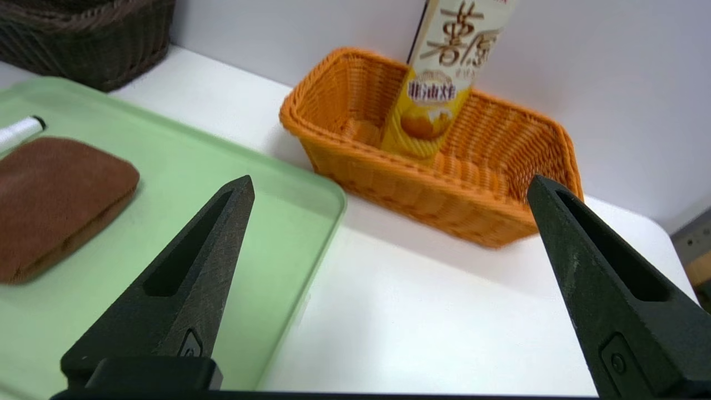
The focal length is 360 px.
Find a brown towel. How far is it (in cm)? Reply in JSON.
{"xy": [68, 184], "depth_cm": 26.8}
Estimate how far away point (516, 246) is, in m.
0.39
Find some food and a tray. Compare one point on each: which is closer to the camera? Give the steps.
Food: at (462, 23), depth ≈ 27.3 cm
Tray: at (186, 161), depth ≈ 37.3 cm
Comparison: 27.3 < 37.3
Answer: food
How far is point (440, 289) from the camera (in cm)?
33.5
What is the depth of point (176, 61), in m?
0.51
